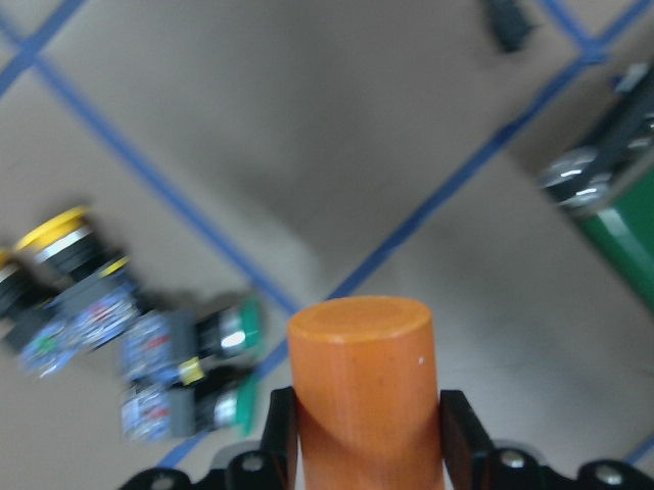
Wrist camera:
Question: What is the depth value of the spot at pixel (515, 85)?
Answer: 290 millimeters

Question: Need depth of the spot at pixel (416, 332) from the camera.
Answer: 139 millimeters

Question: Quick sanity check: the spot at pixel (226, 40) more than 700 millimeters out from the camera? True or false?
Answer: false

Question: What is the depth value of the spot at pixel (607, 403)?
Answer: 328 millimeters

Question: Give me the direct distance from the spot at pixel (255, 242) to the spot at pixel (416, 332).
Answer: 182 millimeters

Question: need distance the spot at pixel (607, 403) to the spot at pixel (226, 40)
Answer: 348 millimeters

